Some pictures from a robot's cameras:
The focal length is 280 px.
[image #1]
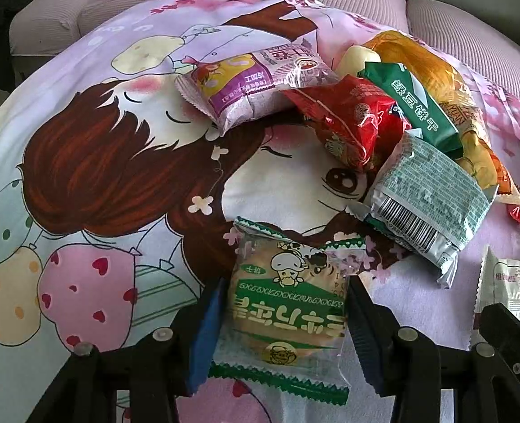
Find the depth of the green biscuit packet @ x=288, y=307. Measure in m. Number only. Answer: 0.101
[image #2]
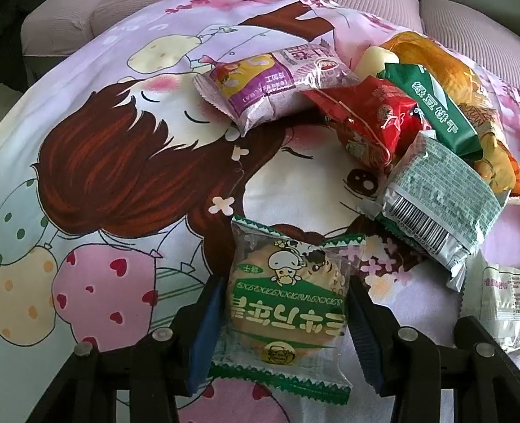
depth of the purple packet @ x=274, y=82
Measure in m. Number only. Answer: 0.147
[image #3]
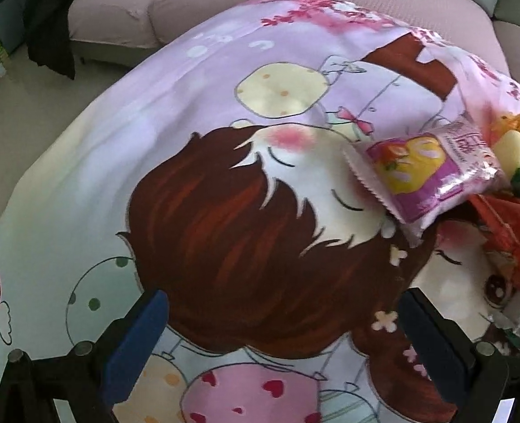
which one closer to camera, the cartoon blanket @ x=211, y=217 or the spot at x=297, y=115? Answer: cartoon blanket @ x=211, y=217
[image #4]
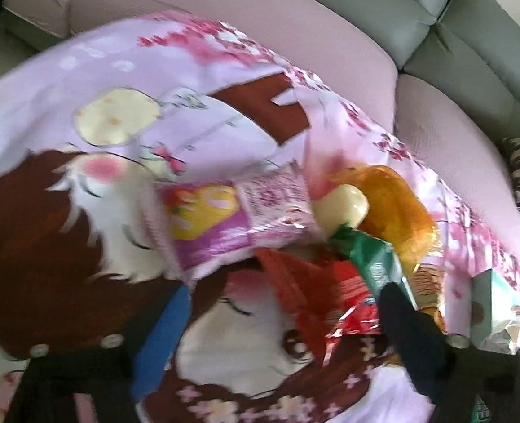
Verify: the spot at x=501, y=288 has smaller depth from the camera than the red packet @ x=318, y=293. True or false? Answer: False
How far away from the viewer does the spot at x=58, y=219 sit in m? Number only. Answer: 0.129
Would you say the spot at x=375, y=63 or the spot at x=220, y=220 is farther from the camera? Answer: spot at x=375, y=63
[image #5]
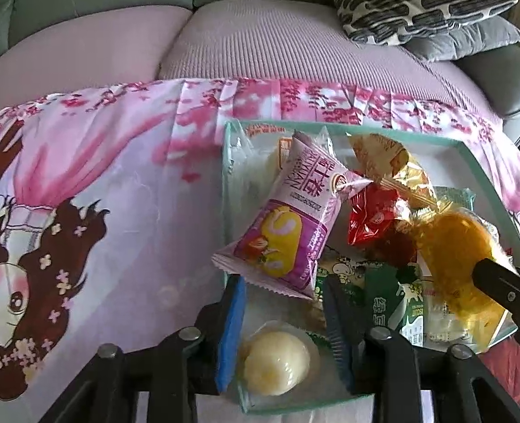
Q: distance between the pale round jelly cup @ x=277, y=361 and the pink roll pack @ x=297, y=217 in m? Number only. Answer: 0.079
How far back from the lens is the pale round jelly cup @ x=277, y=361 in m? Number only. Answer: 0.122
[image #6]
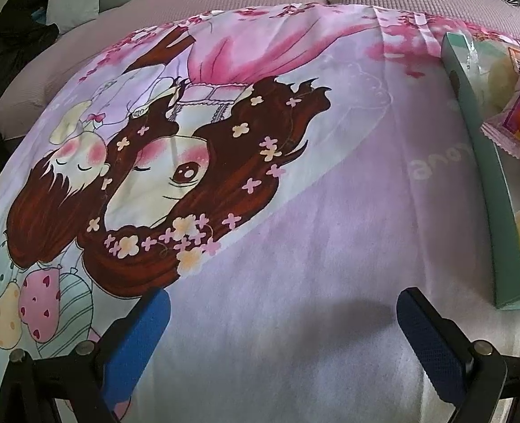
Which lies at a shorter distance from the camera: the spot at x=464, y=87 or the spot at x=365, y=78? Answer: spot at x=464, y=87
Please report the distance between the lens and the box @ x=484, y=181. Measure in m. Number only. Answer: 0.123
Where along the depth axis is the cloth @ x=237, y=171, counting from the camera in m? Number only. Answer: 0.170
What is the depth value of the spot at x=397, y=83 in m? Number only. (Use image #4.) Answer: 0.668
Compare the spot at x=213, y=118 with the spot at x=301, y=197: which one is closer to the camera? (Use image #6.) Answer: spot at x=301, y=197
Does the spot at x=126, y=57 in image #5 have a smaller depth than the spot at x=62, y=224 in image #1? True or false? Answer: False
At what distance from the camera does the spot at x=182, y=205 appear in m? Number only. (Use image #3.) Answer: 0.146
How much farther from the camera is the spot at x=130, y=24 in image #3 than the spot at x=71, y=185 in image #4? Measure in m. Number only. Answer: 0.422
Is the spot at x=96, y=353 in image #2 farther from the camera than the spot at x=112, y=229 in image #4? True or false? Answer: False
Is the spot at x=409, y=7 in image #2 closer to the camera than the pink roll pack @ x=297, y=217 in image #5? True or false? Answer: False
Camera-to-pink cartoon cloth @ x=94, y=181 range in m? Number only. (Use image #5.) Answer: 0.230
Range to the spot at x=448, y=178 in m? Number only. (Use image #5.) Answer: 0.272
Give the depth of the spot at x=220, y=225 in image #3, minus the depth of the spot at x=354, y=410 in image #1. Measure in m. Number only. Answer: 0.045
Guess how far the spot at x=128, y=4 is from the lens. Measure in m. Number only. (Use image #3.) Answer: 0.526
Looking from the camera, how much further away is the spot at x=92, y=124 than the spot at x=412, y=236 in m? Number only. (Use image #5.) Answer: 0.102
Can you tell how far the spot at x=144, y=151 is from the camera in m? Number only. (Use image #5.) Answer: 0.253
